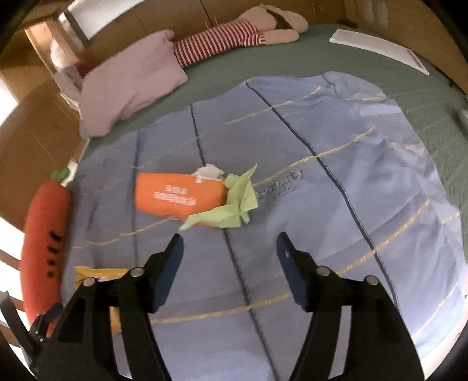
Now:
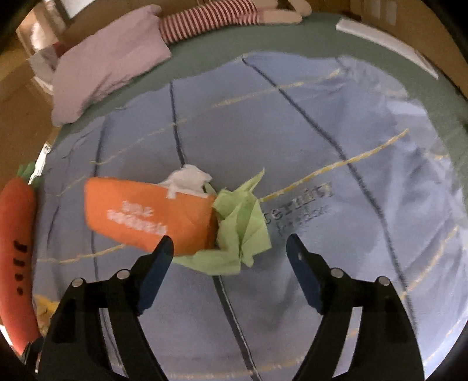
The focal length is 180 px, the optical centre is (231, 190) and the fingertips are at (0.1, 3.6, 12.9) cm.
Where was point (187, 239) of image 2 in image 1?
[208, 205]
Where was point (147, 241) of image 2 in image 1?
[182, 210]
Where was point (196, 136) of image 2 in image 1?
[213, 145]
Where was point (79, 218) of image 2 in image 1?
[119, 208]
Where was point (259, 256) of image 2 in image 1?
[254, 216]
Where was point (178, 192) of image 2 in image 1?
[203, 178]
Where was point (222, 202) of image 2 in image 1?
[228, 181]
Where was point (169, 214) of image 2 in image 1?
[198, 192]
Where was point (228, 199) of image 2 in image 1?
[232, 179]
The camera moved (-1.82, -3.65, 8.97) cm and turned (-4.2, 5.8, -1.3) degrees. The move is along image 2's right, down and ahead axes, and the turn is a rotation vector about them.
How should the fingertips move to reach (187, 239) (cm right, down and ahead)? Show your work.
In image 1: (208, 205)
Lens distortion: small
With the camera's turn undone = (208, 205) rotated by (4.2, -5.8, 1.3) degrees = (189, 191)
Disparity in y = 191 - 239 = -48 px
Pixels from centre = 191 - 190 = 1 px
Depth = (focal length · move down - pixels from centre · move ahead) / disparity = (180 · (-3.65) - 1 · 8.97) / (-48) = (-657 - 8.97) / (-48) = -665.97 / (-48) = 13.9 cm
Right of the camera ≈ -3.6 cm
Down from the camera ≈ 3.9 cm
From the fingertips = (right, down, depth) - fingertips = (-3.6, 3.9, 13.9) - (0.1, 3.6, 12.9) = (-3.7, 0.3, 1.0) cm
Between the fingers? maybe
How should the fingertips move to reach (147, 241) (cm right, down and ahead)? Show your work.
In image 1: (182, 210)
Lens distortion: too large to triangulate
Estimated depth ≈ 13.8 cm
Right of the camera ≈ -7.2 cm
Down from the camera ≈ 4.3 cm
From the fingertips = (right, down, depth) - fingertips = (-7.2, 4.3, 13.8) - (0.1, 3.6, 12.9) = (-7.3, 0.7, 0.9) cm
Between the fingers? no
